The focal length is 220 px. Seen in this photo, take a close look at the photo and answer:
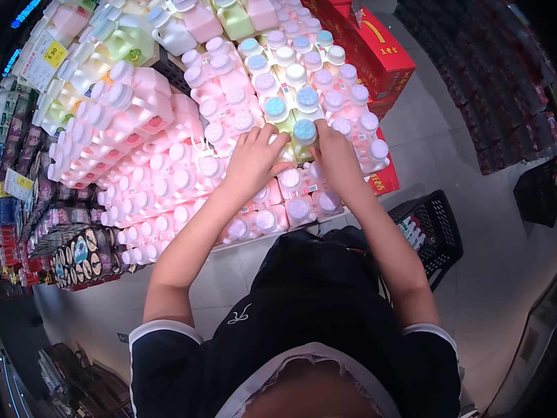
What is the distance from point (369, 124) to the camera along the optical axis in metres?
0.36

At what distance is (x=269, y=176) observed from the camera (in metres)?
0.35

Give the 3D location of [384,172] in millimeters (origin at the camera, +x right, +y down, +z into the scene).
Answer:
(527, -175, 952)

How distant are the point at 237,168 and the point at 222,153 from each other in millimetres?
128

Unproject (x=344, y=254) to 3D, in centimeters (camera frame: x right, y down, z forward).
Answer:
(14.2, 9.6, 43.3)

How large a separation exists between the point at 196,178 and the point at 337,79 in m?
0.36

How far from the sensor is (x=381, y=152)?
359 millimetres

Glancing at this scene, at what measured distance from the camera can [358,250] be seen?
0.46m

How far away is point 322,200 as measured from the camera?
382 mm

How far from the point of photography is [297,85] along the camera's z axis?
360mm

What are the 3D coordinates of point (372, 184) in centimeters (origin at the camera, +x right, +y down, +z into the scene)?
(45.0, -11.4, 95.4)

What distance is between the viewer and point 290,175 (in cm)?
39.0

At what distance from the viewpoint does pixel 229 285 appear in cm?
146.4

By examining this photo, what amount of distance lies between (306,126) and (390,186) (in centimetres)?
81.1

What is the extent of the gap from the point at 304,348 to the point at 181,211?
1.227ft

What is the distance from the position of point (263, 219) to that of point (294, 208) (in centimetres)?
6.1

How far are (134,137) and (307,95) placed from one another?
325mm

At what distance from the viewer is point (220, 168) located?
378mm
